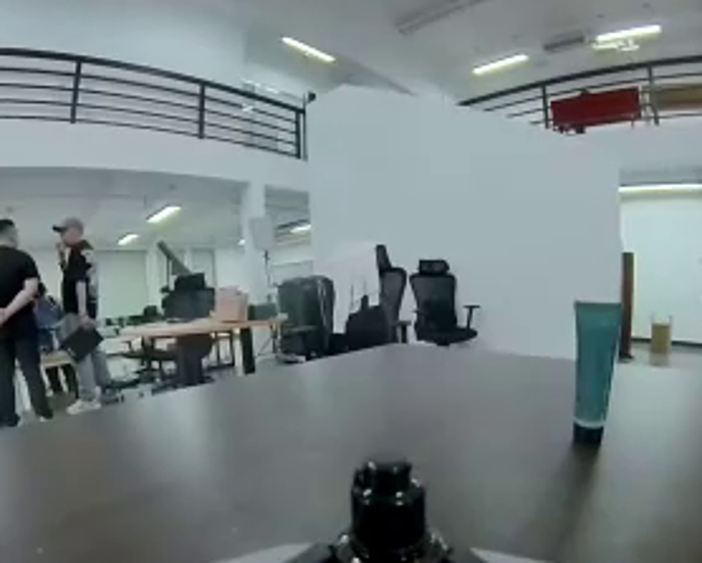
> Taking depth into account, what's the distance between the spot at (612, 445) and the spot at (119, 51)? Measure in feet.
Roughly 18.4 ft
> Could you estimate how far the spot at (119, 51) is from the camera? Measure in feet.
Roughly 13.3 ft
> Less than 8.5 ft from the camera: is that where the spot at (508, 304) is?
No
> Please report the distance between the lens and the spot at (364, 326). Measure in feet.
Roughly 7.3 ft
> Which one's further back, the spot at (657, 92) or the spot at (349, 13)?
The spot at (349, 13)
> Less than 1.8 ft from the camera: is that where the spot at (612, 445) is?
Yes
